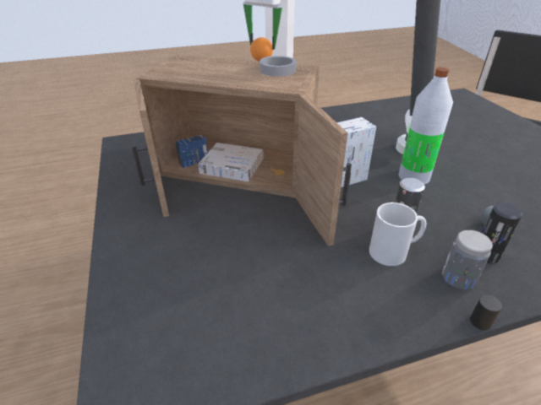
Operator: What is the Euclidean distance between the can at column 500, row 228 and the box at column 231, row 161? Report lengths in inches. Round it. Just the number.
Robot: 27
Operator: Would the can at column 500, row 228 be farther from the viewpoint than the box at column 231, row 161? (Y/N)
Robot: N.
Operator: Q: distance between the surface at column 290, row 87 and the surface at column 119, row 394? Report lengths in inches. Round it. Just the number.
Robot: 28
Operator: What's the range from the camera to the surface at column 58, row 334? Report lengths in inches. Round it. Just the number.
Robot: 58
Operator: Who is nearer to the camera, the surface at column 379, row 221 or the surface at column 30, row 396?
Robot: surface at column 379, row 221
Operator: How big is the depth gap between the surface at column 417, row 89 and the surface at column 119, row 394? Report lengths in inches. Round it. Just the number.
Robot: 19
Operator: Compute the depth of the surface at column 290, row 87 in camera coordinates. Report lengths in inches. Round it. Just the number.
Robot: 35
Operator: Checking: how far is the surface at column 335, row 113 from my camera right now? Report lengths in inches. Round it. Just the number.
Robot: 58
